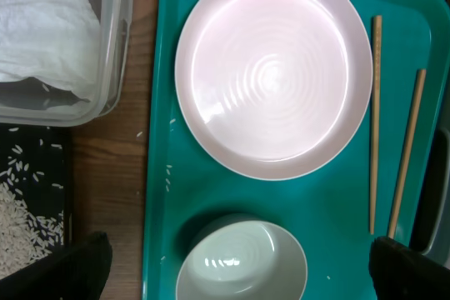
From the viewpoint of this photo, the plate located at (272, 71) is 26 centimeters away.
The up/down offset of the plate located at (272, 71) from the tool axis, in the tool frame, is 3 centimeters up.
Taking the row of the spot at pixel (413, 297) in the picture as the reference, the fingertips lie above it.
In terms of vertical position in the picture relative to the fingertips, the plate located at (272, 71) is further up.
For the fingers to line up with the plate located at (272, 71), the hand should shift 3 centimeters to the right.
